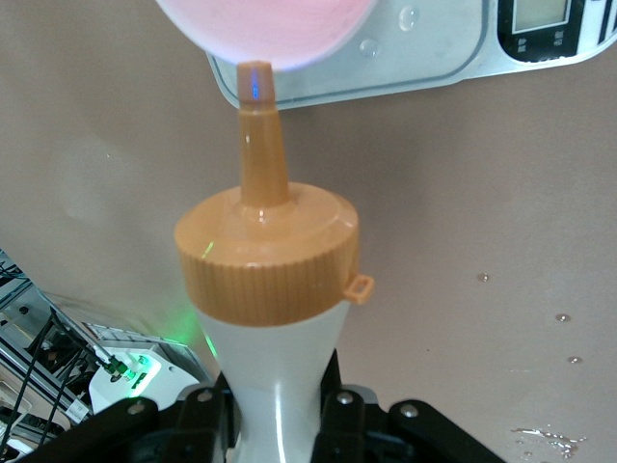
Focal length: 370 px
* **the surface at (x=547, y=286) depth from viewpoint:** 27.8 cm
* **the sauce at (x=275, y=289) depth from viewpoint:** 8.9 cm
* **the pink cup at (x=265, y=29) depth from viewpoint:** 10.5 cm
* **the surface at (x=351, y=80) depth from viewpoint:** 19.3 cm
* **the surface at (x=306, y=21) depth from viewpoint:** 10.1 cm
* **the surface at (x=62, y=26) depth from viewpoint:** 27.1 cm
* **the surface at (x=287, y=26) or the surface at (x=330, y=172) farther away:** the surface at (x=330, y=172)
* **camera depth of the surface at (x=595, y=362):** 30.9 cm
